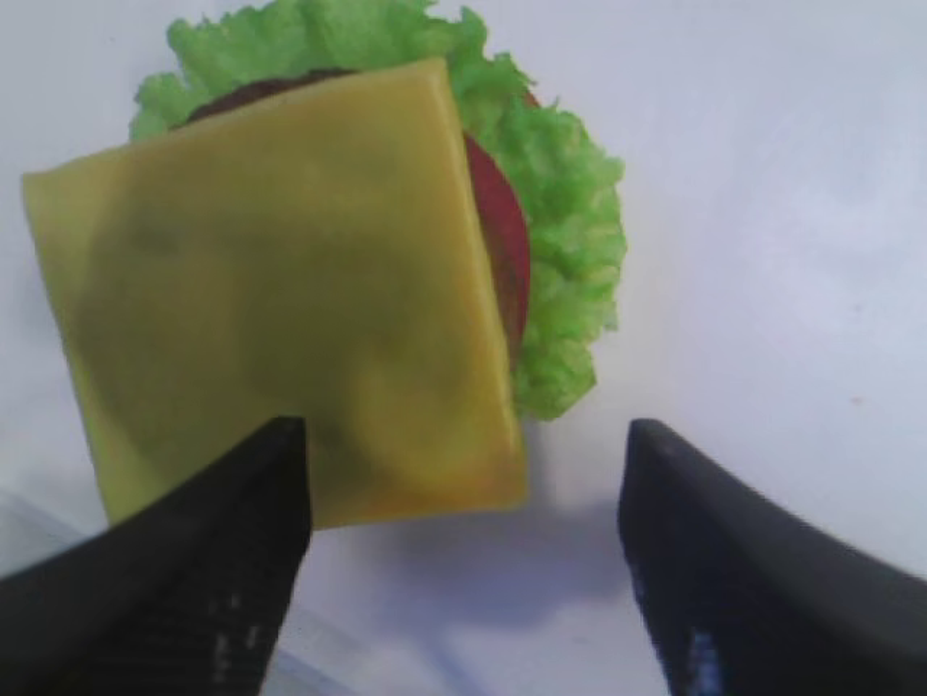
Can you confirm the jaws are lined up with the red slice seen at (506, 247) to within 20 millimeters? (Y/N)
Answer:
N
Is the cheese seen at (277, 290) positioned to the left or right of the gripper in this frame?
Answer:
Left
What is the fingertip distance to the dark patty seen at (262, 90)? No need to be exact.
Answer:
Roughly 8 centimeters
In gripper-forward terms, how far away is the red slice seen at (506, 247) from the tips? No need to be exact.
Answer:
Roughly 3 centimeters
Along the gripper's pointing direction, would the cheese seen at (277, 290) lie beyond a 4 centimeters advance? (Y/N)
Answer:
N
